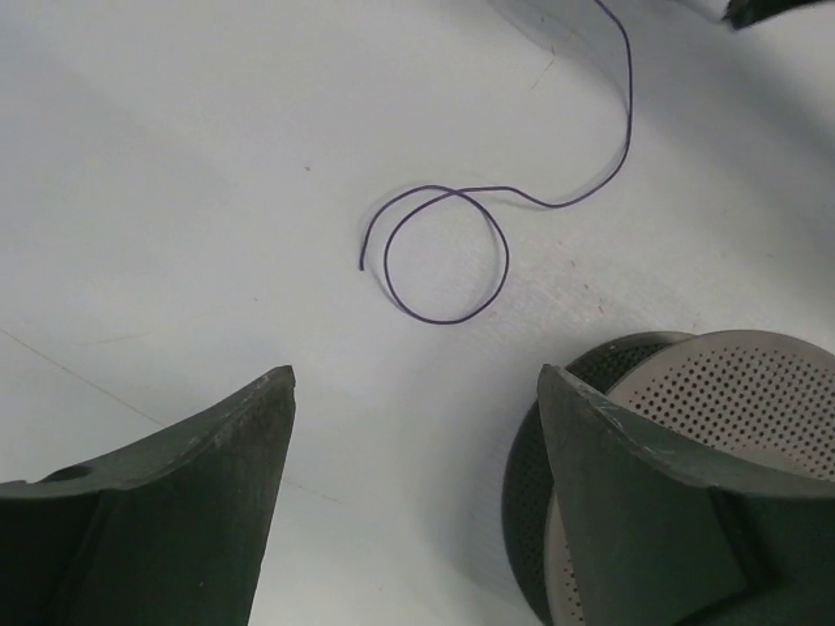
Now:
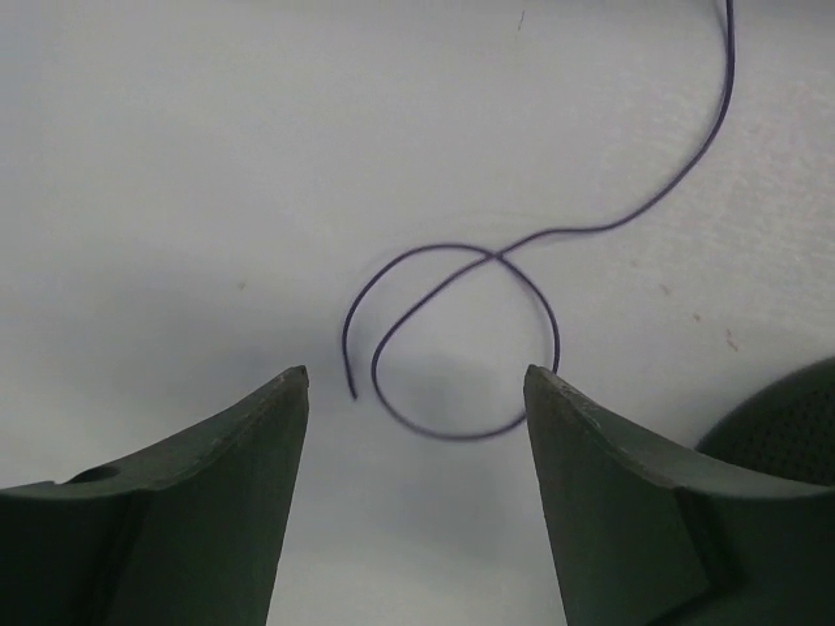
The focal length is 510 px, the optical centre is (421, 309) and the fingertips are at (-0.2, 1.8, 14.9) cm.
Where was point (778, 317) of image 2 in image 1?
[627, 300]
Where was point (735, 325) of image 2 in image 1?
[605, 298]
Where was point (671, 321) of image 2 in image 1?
[571, 284]
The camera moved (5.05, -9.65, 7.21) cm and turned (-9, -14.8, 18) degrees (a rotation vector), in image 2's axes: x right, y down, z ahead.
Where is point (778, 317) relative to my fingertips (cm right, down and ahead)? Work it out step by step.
In image 1: (627, 300)
Lens distortion: small
Corrected for the turn = (627, 300) rotated by (9, 14.8, -18) degrees = (779, 113)
Disparity in y = 113 − 317 = -204 px
Pixels from centre = 113 − 309 = -196 px
Depth = (focal length × move down − pixels from centre × move ahead) ÷ disparity = (510 × (-9.65) − (-196) × 7.21) ÷ (-204) = (-4921.5 − (-1413.16)) ÷ (-204) = -3508.34 ÷ (-204) = 17.2 cm
Right of the camera ≈ 12.2 cm
Down from the camera ≈ 0.3 cm
Offset = (right, down, depth) − fingertips = (12.2, 0.3, 17.2) − (-0.2, 1.8, 14.9) = (12.4, -1.5, 2.3) cm
Between the fingers? no
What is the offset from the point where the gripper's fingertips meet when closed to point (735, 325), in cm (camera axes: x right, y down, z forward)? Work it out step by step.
In image 1: (605, 298)
Lens distortion: small
Corrected for the turn = (605, 298) rotated by (9, 14.8, -18) degrees = (750, 121)
Disparity in y = 121 − 325 = -204 px
Pixels from centre = 121 − 309 = -188 px
Depth = (focal length × move down − pixels from centre × move ahead) ÷ disparity = (510 × (-9.65) − (-188) × 7.21) ÷ (-204) = (-4921.5 − (-1355.48)) ÷ (-204) = -3566.02 ÷ (-204) = 17.5 cm
Right of the camera = (x − centre x) × depth ÷ focal length = (735 − 421) × 17.5 ÷ 510 = 10.8 cm
Down from the camera = (y − centre y) × depth ÷ focal length = (325 − 309) × 17.5 ÷ 510 = 0.5 cm
Offset = (right, down, depth) − fingertips = (10.8, 0.5, 17.5) − (-0.2, 1.8, 14.9) = (11.0, -1.3, 2.6) cm
Between the fingers? no
